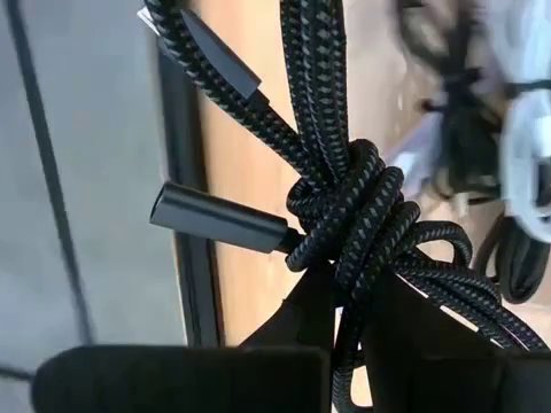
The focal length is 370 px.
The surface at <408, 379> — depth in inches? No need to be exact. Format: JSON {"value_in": 2}
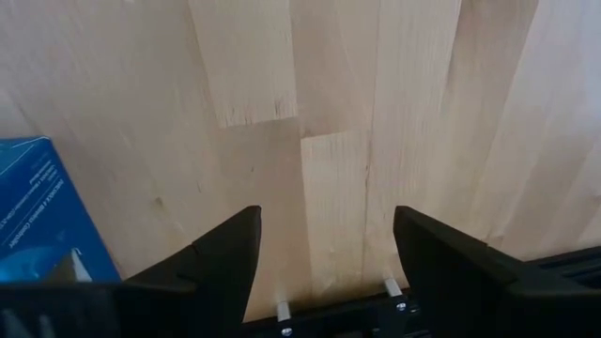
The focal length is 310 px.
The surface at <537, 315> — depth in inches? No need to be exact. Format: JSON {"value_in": 2}
